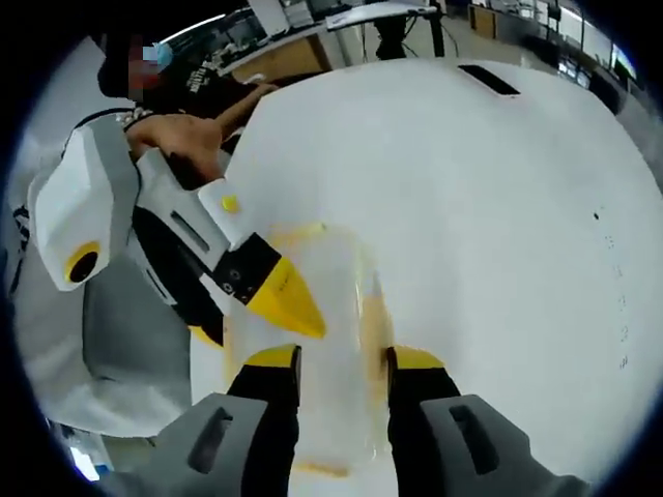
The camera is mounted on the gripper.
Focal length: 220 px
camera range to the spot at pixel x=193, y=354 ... 23.3 cm
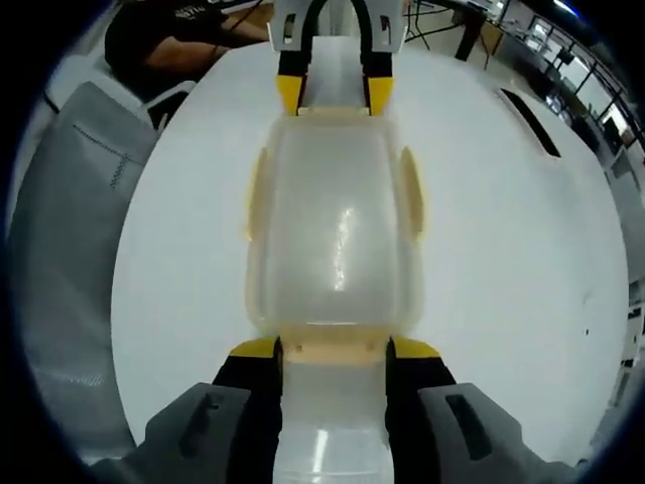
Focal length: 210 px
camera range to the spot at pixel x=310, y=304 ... 12.9 cm
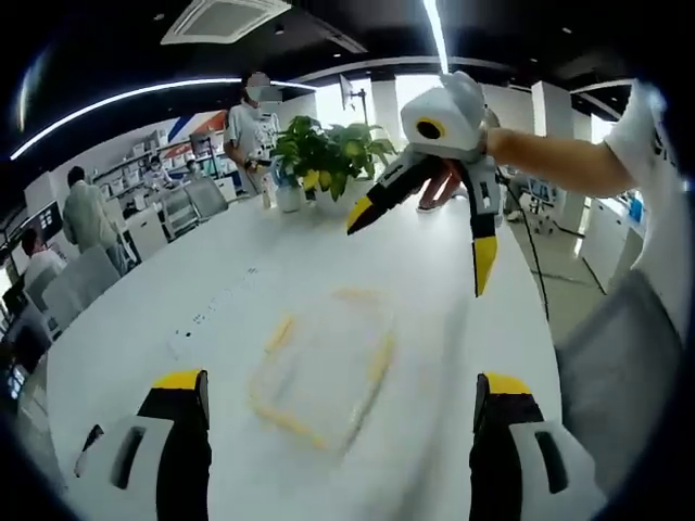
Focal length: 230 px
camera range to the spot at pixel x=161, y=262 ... 62.9 cm
